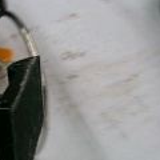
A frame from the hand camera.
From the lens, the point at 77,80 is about 24 centimeters away.
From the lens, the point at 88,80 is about 24 centimeters away.
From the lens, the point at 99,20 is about 31 centimeters away.
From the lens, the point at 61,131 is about 20 centimeters away.
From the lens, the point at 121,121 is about 20 centimeters away.
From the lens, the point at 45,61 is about 26 centimeters away.
